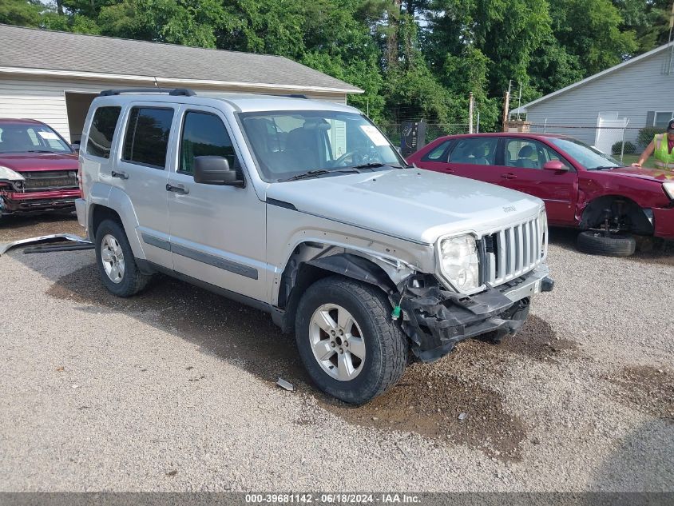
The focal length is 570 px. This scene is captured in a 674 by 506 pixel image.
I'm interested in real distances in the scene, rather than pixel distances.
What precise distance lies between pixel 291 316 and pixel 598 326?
10.0ft

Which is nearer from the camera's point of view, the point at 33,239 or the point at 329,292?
the point at 329,292

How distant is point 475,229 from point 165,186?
2.79 metres

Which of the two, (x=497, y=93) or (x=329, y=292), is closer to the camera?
(x=329, y=292)

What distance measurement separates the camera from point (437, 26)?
34817 millimetres

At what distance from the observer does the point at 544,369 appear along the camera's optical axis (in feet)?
14.6

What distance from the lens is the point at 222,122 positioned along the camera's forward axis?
4.57 m

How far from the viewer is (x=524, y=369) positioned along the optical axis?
4454 mm

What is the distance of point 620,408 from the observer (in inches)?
153

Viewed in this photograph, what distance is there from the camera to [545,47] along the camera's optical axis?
36.8 meters

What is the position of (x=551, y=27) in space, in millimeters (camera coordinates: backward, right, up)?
(-37761, 14250, 14967)

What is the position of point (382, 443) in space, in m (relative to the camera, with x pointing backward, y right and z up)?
(-3.48, 0.28, -1.17)

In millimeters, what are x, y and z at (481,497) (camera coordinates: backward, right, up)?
(-3006, 767, -1293)

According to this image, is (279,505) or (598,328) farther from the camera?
(598,328)

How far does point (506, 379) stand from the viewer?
14.1 feet

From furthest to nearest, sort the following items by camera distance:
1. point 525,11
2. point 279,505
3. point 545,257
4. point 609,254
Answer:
point 525,11 > point 609,254 > point 545,257 > point 279,505

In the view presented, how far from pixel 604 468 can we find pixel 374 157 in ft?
9.81

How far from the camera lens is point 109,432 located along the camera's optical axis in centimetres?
356

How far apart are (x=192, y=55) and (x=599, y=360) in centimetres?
1908

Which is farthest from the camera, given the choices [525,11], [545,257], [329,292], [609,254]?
[525,11]

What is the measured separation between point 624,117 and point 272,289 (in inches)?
1123

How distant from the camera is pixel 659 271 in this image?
7226mm

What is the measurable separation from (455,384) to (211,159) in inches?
95.9
